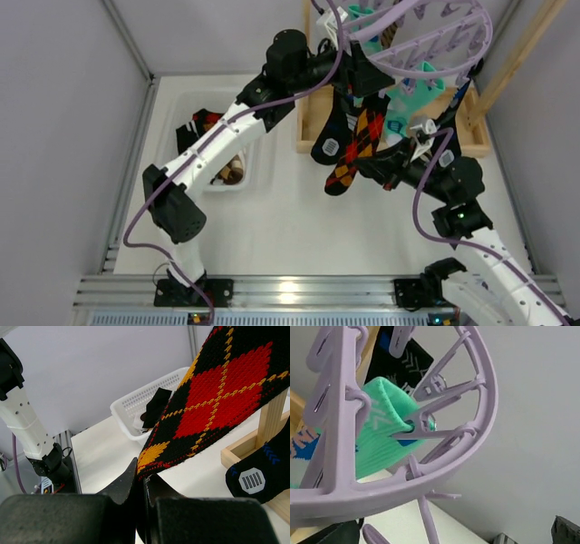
Query: Can you confirm the jaws are lined up with the mint-green sock at x=385, y=431 to within 3.7cm? True or false?
Result: False.
Query: camera to the mint-green sock at x=385, y=431 distance pls
(in centimetres)
Result: 24.0cm.
